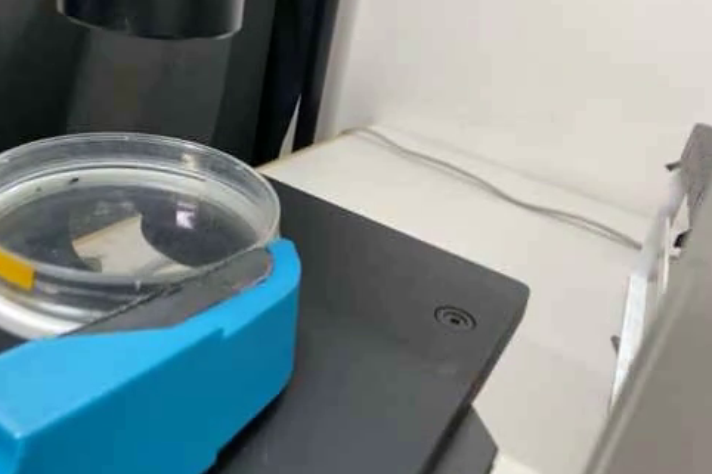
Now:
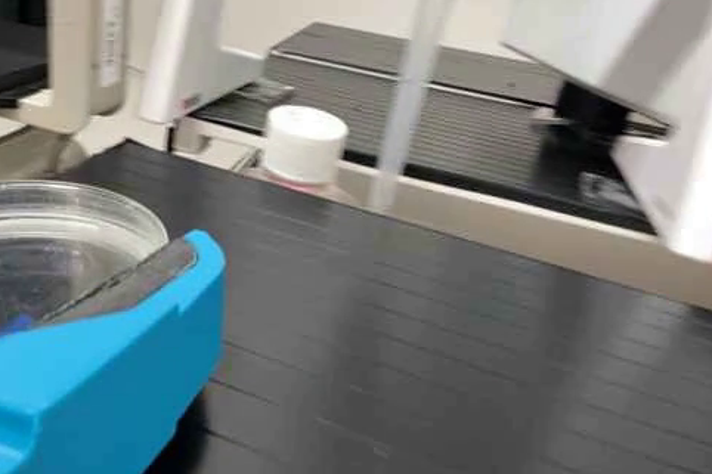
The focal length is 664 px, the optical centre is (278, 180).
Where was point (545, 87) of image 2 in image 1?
out of view
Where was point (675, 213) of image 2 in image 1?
out of view
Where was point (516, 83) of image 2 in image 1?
out of view
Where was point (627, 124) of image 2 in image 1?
out of view
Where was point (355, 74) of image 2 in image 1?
out of view
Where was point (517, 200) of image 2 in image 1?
out of view
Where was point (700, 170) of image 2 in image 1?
out of view
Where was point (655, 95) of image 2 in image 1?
out of view
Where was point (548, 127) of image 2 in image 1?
out of view
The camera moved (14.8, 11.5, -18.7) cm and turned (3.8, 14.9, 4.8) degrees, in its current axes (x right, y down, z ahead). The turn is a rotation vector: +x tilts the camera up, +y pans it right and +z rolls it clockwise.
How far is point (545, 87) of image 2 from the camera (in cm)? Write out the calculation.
Match in image 1: out of view, so can't triangulate
Depth ≈ 67.5 cm
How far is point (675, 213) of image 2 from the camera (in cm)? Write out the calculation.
Match in image 1: out of view, so can't triangulate
Depth ≈ 33.5 cm
